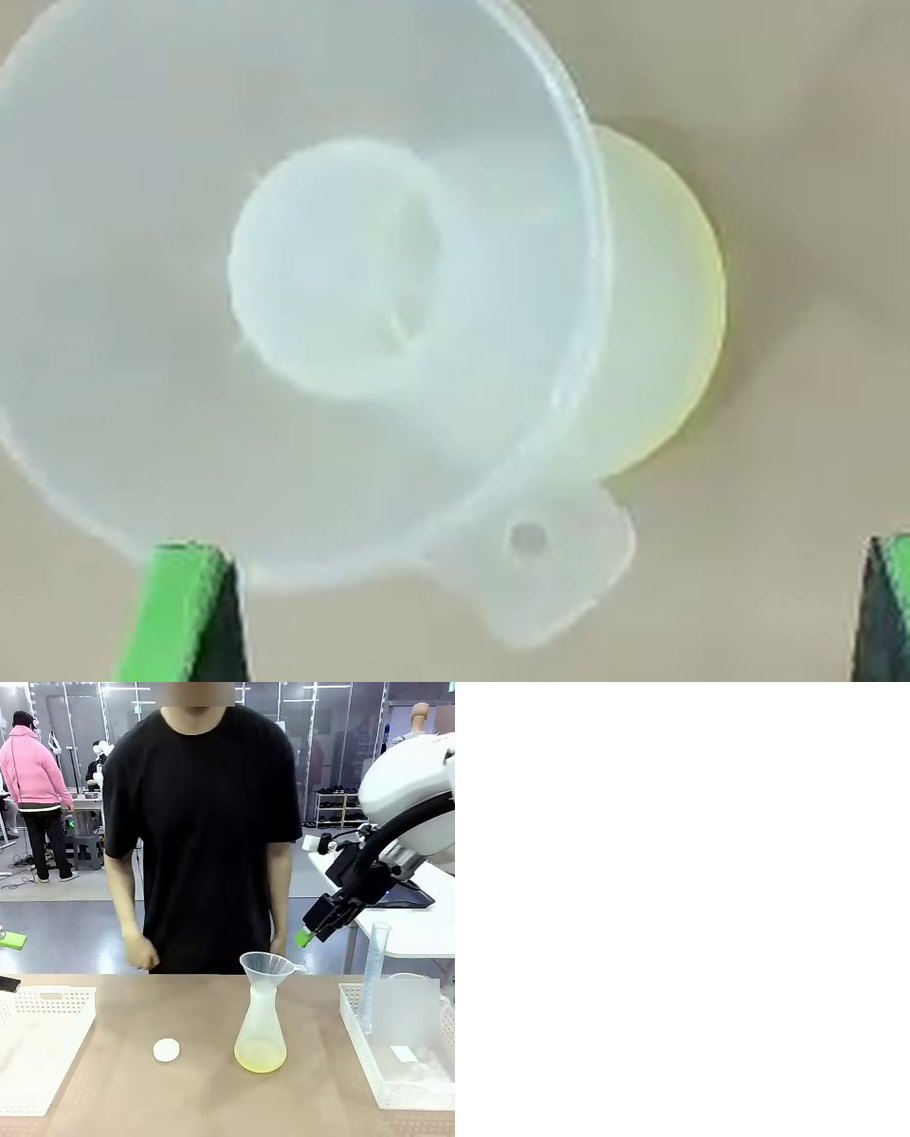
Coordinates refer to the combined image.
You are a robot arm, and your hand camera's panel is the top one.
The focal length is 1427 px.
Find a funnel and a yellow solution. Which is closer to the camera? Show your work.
Funnel: pixel (292, 269), depth ≈ 25.9 cm
Yellow solution: pixel (668, 311), depth ≈ 37.4 cm
Compare the depths: 25.9 < 37.4
Answer: funnel
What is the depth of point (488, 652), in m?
0.413
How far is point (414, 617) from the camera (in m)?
0.420
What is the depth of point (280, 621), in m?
0.432
